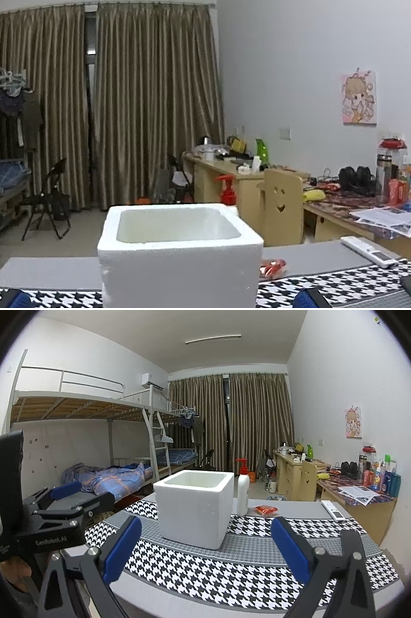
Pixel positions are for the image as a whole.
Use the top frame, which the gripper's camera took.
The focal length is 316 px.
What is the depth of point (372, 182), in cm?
133.8
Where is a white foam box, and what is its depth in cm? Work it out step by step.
Pixel: (179, 282)
Edges: (102, 288), (258, 284)
Size in the image = sqrt((258 - 102)^2 + (288 - 284)^2) = 156 px
True size: about 16.7 cm
Distance = focal length * true size / size in the image = 316 * 16.7 / 156 = 33.8 cm
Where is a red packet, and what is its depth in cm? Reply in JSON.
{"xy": [272, 267], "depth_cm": 56.8}
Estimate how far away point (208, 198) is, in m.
2.864
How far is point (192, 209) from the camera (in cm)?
47.1
